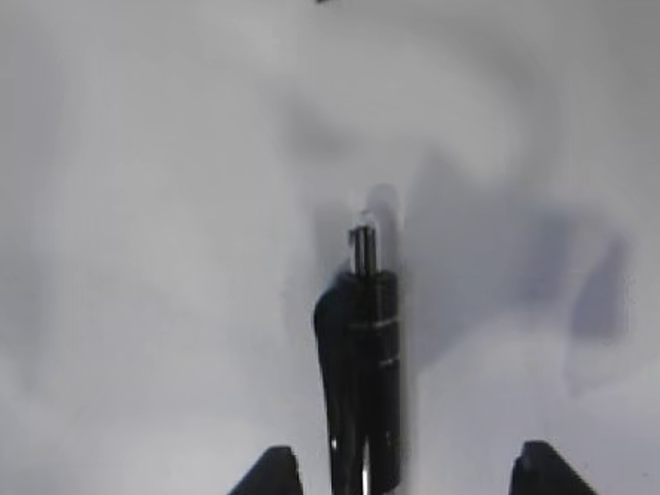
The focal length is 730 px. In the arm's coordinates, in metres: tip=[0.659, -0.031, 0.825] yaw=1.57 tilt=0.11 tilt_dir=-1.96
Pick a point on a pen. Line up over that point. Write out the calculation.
Pen: at (370, 431)
Where the gripper would land: (409, 399)
Gap right in the picture ≈ -0.007 m
Gap up in the picture ≈ -0.004 m
Picture right, in the arm's axes = (cos(yaw), sin(yaw)) = (cos(1.57), sin(1.57)) = (0.001, 1.000)
Picture up, in the arm's axes = (-sin(yaw), cos(yaw)) = (-1.000, 0.001)
Move = gap right × picture right + gap up × picture up = -0.007 × (0.001, 1.000) + (-0.004) × (-1.000, 0.001) = (0.004, -0.007) m
Target = tip + move = (0.659, -0.031) + (0.004, -0.007) = (0.663, -0.038) m
Length of the move = √(0.004² + (-0.007)²) = 0.008 m
Lined up already (within 0.02 m)? 0.008 < 0.02, so yes
